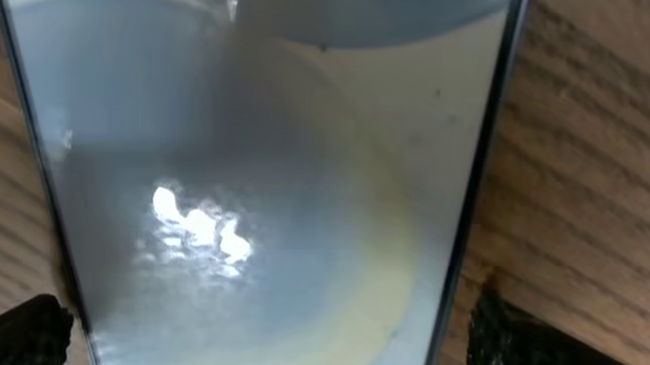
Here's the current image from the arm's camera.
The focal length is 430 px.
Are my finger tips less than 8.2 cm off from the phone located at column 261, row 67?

Yes

